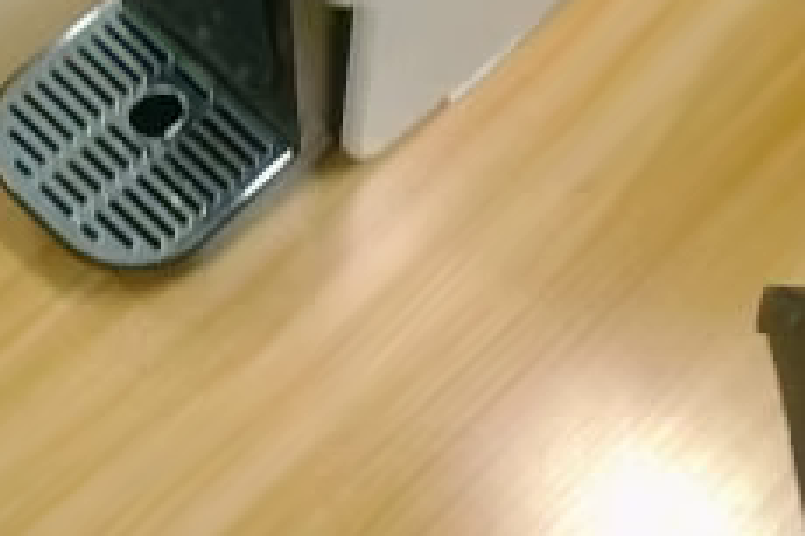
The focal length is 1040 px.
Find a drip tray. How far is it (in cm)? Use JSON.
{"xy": [124, 148], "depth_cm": 33.4}
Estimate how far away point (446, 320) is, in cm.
35.5
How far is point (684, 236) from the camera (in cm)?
36.7
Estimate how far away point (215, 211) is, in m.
0.33
